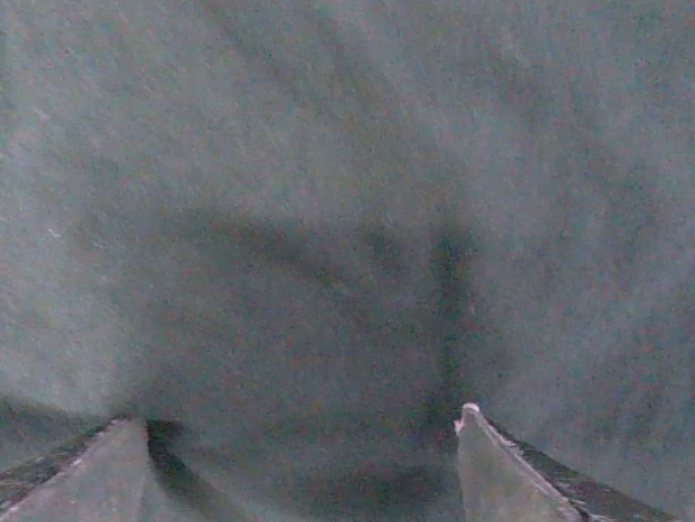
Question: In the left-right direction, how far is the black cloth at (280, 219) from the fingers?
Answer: left 0.4 cm

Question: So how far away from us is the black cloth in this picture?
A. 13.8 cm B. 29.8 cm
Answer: A

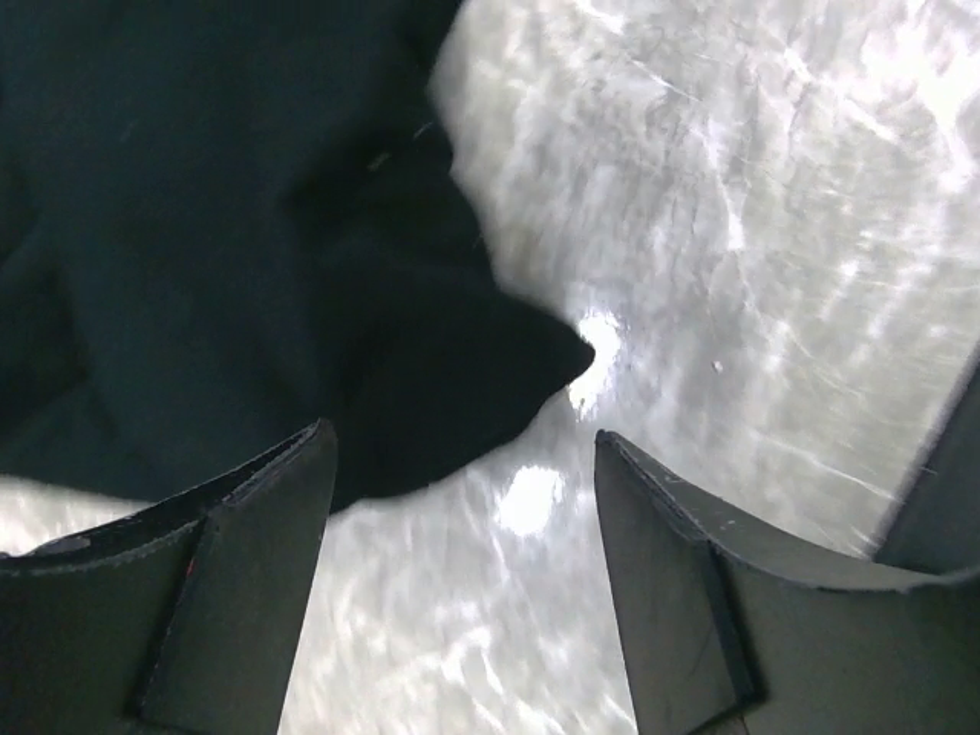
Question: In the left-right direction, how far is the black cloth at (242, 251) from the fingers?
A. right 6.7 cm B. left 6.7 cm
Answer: B

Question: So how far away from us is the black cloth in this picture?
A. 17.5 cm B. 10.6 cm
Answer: A

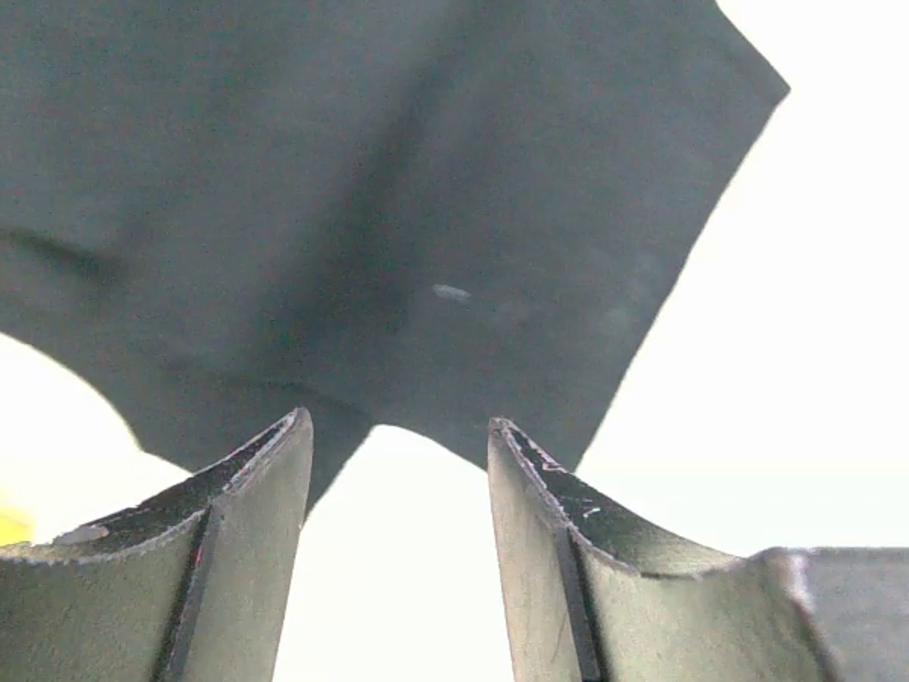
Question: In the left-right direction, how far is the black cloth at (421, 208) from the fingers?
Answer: right 0.4 cm

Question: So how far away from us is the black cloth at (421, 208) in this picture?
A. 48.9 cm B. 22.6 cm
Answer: B

